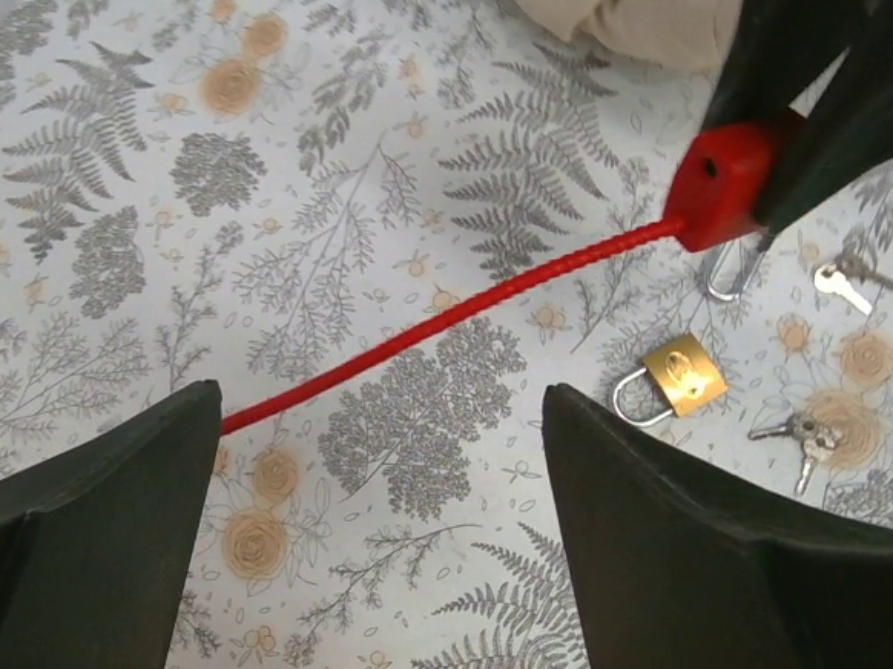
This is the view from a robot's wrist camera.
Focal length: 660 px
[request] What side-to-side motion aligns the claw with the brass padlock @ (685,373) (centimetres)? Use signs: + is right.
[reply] 15.9
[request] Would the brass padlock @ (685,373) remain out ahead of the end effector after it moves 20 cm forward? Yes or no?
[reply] no
